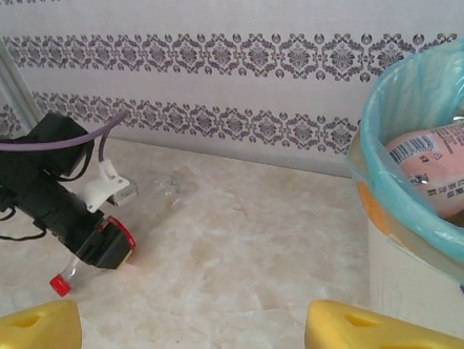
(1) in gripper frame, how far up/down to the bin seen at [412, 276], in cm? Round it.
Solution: down by 12 centimeters
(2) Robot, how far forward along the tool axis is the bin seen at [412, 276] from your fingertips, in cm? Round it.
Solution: ~15 centimeters
